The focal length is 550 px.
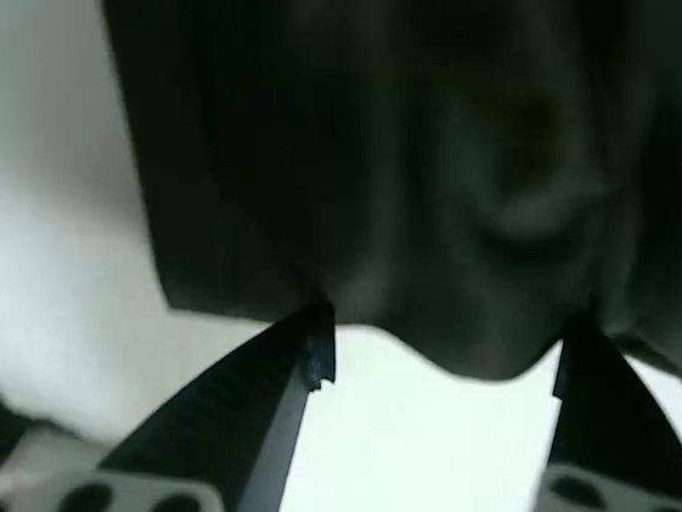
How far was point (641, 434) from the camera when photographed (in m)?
0.09

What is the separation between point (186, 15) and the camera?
0.307 ft

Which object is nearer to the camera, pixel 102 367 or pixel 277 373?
pixel 277 373

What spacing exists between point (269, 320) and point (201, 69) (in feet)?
0.20

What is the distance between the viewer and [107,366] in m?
0.16

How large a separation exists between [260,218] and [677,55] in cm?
8.0

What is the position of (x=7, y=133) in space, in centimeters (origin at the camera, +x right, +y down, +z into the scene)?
(-6.8, -2.5, 11.5)

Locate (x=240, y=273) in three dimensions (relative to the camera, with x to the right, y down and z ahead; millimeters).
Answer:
(-23, 4, 125)

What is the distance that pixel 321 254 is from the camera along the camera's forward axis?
4.71 inches

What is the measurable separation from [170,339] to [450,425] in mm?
77

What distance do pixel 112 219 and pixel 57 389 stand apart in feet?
0.23

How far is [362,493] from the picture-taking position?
6.86 inches

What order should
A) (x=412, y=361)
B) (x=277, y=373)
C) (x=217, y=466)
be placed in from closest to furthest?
(x=217, y=466) → (x=277, y=373) → (x=412, y=361)

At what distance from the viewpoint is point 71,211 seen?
12.5 cm

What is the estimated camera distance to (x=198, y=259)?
12.4 centimetres

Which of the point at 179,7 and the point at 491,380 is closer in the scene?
the point at 179,7

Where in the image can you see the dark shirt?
[427,147]

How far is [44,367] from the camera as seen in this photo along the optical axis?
0.528 feet
